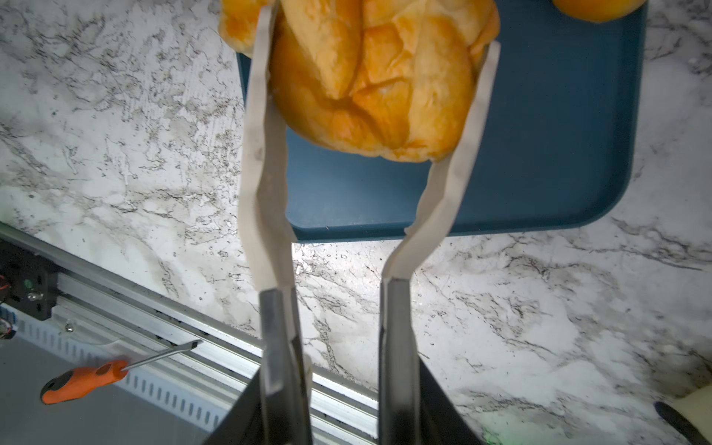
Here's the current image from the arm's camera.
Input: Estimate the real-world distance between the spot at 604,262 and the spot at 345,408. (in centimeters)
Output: 25.5 centimeters
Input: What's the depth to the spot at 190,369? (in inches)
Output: 11.0 inches
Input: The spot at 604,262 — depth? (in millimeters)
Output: 189 millimeters
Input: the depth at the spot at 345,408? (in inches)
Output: 9.9 inches
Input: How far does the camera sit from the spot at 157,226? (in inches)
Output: 10.0 inches
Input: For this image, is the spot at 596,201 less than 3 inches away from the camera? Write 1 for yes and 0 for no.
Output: 0
